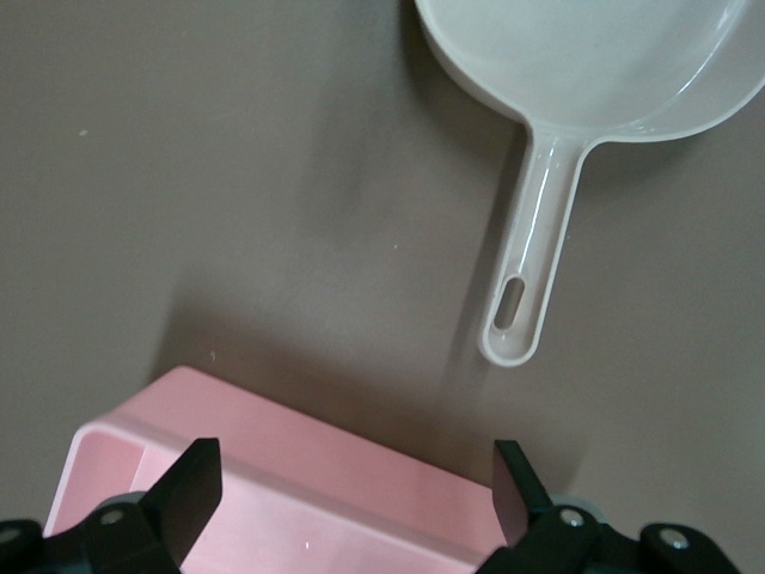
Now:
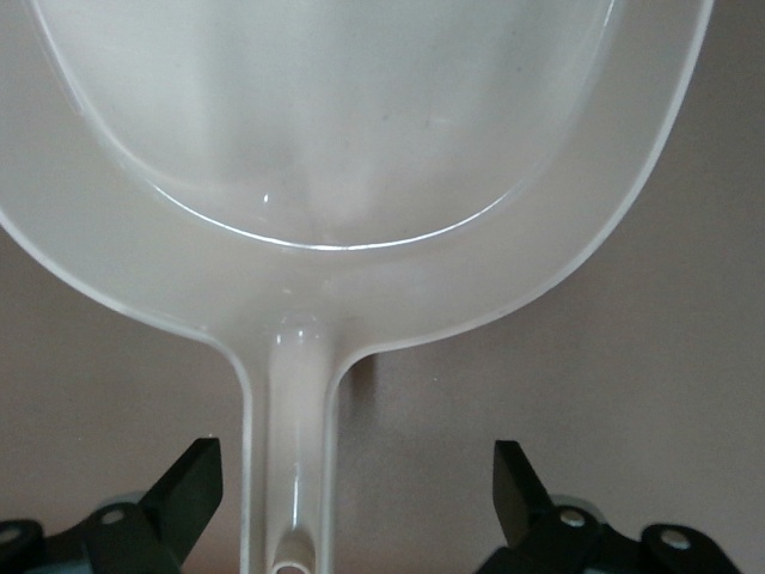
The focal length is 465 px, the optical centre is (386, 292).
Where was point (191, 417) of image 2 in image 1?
[393, 227]
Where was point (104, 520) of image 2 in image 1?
on the gripper
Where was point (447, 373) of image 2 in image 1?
[579, 233]
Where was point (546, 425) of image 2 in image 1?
[631, 290]
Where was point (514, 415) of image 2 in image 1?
[612, 277]
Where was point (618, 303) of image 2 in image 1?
[696, 208]
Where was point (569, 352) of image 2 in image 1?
[659, 236]
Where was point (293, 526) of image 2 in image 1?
[519, 255]
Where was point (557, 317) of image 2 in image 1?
[658, 209]
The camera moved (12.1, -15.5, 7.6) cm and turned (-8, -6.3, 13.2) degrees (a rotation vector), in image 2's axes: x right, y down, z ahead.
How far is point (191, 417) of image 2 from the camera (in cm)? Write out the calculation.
Match in image 1: (393, 227)
Lens distortion: small
Corrected for the turn = (393, 227) rotated by (8, 6.3, -13.2) degrees = (422, 153)
Parallax in y = 153 - 417 = -264 px
Pixels from centre = 153 - 292 = -139 px
Depth = (focal length * move down - pixels from centre * move ahead) / parallax = (465 * (-15.5) - (-139) * 7.6) / (-264) = (-7207.5 - (-1056.4)) / (-264) = -6151.1 / (-264) = 23.3 cm
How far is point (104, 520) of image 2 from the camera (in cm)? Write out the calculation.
Match in image 1: it moves with the camera, so can't triangulate
Estimated depth: about 10.2 cm
